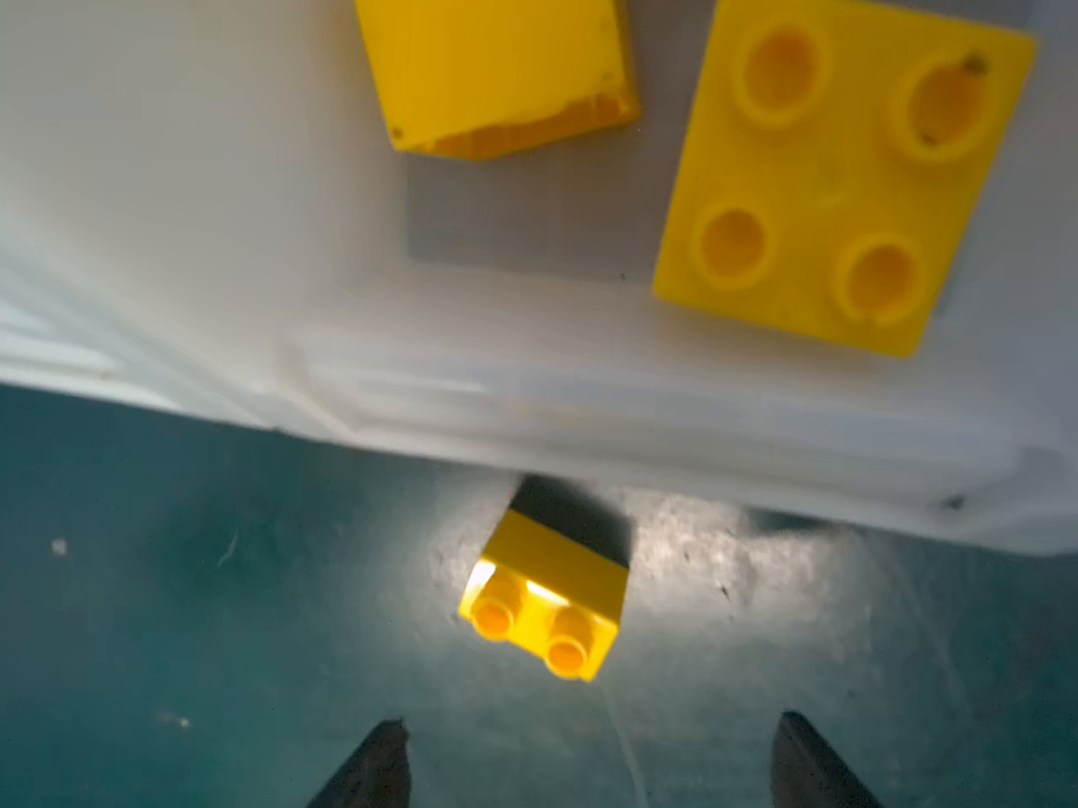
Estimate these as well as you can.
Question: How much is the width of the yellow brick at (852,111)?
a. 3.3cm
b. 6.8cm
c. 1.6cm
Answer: a

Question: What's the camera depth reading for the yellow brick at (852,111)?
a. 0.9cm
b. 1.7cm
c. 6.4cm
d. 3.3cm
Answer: c

